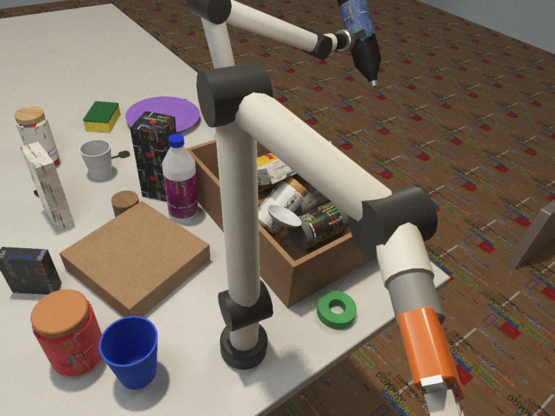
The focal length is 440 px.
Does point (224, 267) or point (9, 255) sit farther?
point (224, 267)

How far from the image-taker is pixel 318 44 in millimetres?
1229

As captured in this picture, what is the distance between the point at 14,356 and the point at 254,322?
0.406 m

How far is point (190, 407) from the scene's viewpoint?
2.215ft

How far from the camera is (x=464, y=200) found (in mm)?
2592

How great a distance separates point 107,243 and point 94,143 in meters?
0.318

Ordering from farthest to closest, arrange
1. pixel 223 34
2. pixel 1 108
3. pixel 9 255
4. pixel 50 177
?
pixel 1 108
pixel 223 34
pixel 50 177
pixel 9 255

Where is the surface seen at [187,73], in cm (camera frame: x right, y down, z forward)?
(-30.8, -46.3, 150.3)

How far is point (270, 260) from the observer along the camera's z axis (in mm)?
808

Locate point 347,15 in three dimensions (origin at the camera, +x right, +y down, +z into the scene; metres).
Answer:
(0.223, -0.609, 1.387)

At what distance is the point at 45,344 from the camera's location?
631mm

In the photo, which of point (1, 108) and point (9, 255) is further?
point (1, 108)

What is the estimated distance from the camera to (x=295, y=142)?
44.6 cm

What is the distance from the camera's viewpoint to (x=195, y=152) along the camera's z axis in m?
0.983

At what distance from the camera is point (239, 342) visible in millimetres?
698

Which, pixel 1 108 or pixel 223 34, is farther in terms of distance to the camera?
pixel 1 108

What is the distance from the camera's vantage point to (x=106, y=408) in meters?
0.666

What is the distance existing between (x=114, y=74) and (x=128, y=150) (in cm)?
45.1

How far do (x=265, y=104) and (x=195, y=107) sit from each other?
895mm

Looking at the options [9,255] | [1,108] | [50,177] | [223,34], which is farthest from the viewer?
[1,108]

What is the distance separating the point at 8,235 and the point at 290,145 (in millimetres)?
741

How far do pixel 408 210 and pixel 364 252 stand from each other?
0.064m

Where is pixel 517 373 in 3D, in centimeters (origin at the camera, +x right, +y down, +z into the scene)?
(97.9, 67.6, 178.9)
